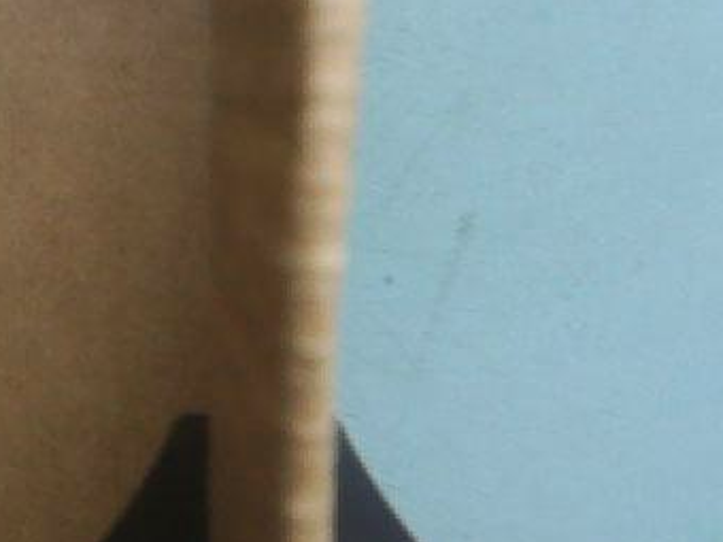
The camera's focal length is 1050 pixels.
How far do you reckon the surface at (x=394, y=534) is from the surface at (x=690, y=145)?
About 37.8 cm.
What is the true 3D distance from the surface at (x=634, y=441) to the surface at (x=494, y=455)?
About 5.2 cm.
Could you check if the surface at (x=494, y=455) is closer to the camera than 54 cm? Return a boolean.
True
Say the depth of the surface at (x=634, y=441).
About 40.2 cm.
